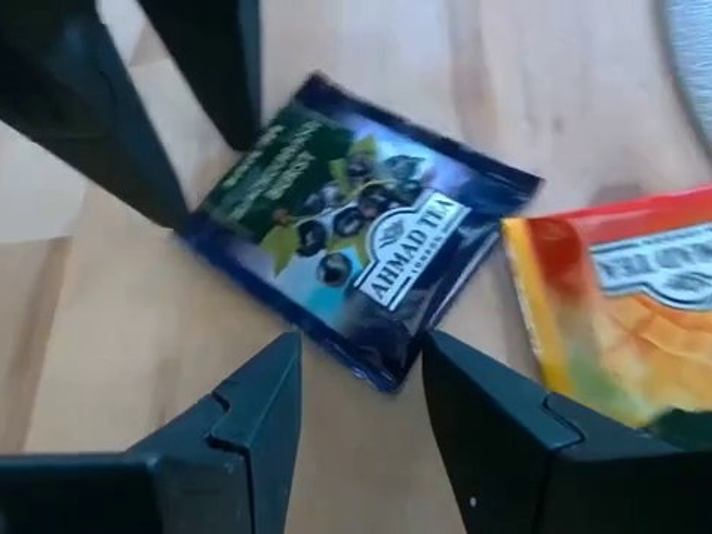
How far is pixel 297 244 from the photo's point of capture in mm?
111

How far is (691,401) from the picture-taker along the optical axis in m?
0.087

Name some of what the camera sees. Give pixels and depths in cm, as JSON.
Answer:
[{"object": "orange-red sachet", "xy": [657, 321], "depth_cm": 9.2}]

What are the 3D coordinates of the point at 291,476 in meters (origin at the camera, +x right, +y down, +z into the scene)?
(-0.012, 0.040, 0.090)

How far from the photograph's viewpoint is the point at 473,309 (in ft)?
0.335

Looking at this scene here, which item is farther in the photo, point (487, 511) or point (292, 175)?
point (292, 175)

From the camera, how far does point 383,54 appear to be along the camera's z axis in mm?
132

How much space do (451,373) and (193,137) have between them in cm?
9.6

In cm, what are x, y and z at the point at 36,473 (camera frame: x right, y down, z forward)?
(-2.3, 1.5, 3.2)

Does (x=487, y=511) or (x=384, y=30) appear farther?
(x=384, y=30)

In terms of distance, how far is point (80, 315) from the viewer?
11.9 centimetres

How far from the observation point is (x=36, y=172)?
0.464ft

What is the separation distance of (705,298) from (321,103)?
94 mm

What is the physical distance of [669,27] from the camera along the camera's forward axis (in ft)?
0.387

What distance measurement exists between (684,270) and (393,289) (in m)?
0.055

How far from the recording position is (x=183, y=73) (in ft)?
0.302

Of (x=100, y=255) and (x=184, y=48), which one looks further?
(x=100, y=255)

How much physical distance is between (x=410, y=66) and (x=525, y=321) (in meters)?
0.074
